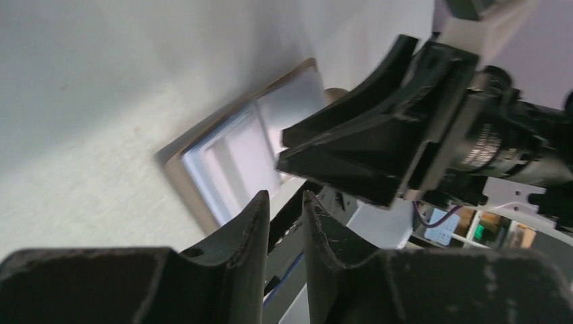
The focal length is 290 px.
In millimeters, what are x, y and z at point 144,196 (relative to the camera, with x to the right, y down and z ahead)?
(-93, 21, 187)

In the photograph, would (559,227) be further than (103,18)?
Yes

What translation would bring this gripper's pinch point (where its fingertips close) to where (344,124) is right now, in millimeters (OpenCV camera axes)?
(38, -43, 38)

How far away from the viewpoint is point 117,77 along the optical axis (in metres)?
0.15

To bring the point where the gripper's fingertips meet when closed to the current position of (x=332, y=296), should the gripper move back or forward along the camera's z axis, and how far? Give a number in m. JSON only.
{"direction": "back", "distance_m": 0.097}

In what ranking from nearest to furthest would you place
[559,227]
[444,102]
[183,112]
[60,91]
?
[60,91]
[444,102]
[183,112]
[559,227]

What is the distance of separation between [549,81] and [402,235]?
481 millimetres

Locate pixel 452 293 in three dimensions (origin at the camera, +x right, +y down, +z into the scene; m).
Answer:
(0.017, 0.014, 0.030)

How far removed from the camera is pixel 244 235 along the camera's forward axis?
8.8cm

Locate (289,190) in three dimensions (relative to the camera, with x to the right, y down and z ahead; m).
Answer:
(0.002, 0.029, 0.314)

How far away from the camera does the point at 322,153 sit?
0.20 meters

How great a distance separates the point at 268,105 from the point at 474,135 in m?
0.15

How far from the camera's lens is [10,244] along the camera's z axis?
0.14m

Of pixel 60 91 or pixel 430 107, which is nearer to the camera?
pixel 60 91

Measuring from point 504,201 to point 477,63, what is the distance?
26.0cm

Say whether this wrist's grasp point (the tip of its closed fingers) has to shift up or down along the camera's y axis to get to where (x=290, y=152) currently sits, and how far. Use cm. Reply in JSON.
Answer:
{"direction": "up", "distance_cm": 2.5}

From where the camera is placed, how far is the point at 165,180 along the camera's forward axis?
19.5cm

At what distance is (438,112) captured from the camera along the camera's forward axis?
16.2cm

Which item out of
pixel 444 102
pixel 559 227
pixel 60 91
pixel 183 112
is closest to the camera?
pixel 60 91

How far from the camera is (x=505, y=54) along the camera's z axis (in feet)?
1.72

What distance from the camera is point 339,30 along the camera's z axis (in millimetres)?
297

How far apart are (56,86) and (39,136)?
25 mm

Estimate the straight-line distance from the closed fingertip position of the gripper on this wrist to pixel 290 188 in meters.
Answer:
0.17

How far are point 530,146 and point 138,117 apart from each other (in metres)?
0.24

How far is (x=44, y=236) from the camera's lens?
15.1 centimetres

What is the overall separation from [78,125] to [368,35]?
12.38 inches

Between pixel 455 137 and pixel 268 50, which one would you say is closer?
pixel 455 137
